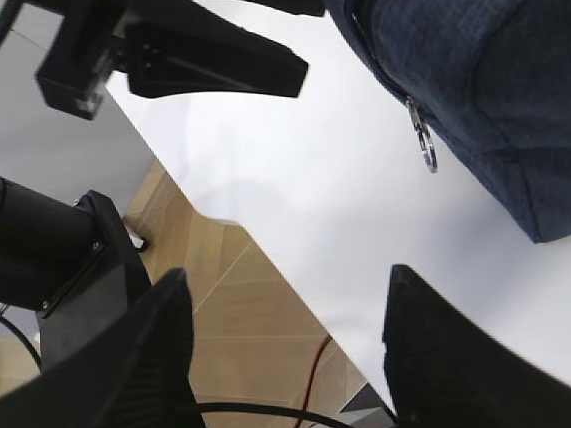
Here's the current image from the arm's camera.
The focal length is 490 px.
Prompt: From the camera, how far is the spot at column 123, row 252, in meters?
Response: That's 0.430m.

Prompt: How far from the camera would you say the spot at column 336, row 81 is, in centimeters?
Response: I'd say 40.5cm.

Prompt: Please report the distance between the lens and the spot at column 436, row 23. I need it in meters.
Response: The camera is 0.133m from the spot at column 436, row 23.

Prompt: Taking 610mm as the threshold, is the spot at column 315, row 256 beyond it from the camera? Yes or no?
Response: no

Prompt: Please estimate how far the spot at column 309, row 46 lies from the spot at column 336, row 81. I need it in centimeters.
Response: ~5.9cm

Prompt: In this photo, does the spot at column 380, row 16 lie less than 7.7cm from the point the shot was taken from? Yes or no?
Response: no

